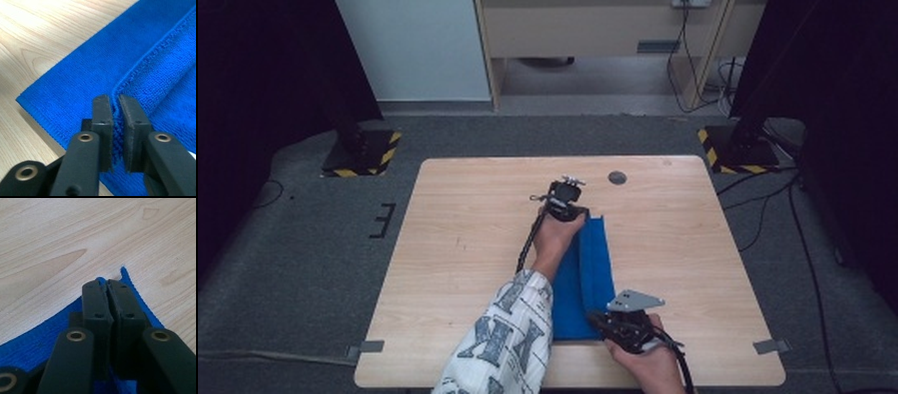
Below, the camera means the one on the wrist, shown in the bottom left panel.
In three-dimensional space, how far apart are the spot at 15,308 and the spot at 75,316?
0.067 m

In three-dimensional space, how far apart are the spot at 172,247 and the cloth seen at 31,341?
0.138 m

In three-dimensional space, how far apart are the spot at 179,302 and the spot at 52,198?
0.131 m

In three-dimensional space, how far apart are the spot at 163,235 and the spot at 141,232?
0.020 m

